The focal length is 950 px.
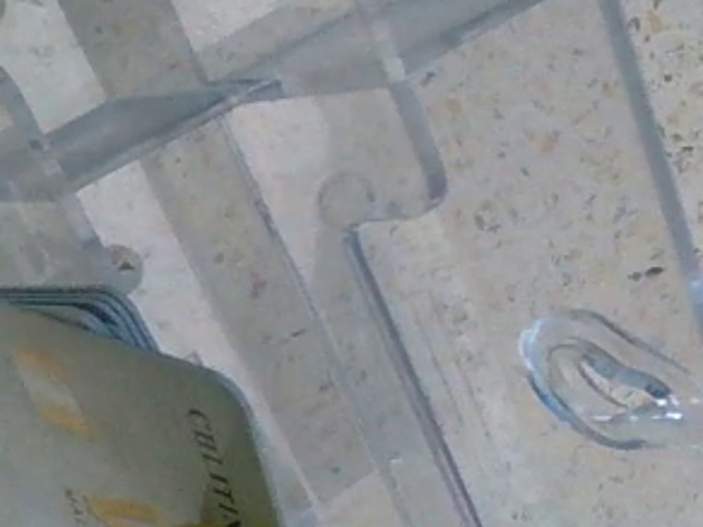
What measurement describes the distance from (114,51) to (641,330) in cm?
14.4

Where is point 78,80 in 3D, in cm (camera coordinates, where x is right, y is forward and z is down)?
(-4.6, 15.4, -3.1)

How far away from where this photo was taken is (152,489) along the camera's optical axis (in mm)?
97

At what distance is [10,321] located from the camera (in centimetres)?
10.5

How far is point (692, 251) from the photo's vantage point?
0.781 feet

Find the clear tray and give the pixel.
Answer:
(612, 239)

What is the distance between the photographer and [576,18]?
209mm

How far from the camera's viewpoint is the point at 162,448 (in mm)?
91

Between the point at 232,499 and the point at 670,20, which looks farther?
the point at 670,20

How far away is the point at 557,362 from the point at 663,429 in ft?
0.138

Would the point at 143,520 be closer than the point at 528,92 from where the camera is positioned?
Yes

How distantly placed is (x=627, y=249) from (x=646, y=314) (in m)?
0.018

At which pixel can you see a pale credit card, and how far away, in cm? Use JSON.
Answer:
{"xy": [95, 468], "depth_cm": 10.5}

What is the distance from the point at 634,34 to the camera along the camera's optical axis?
8.57 inches

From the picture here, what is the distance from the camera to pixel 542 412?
0.731ft

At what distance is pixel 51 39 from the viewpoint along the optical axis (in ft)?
0.492

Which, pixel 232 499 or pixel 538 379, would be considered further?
pixel 538 379

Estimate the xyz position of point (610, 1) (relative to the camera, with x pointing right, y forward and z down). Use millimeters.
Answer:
(57, 213, -58)
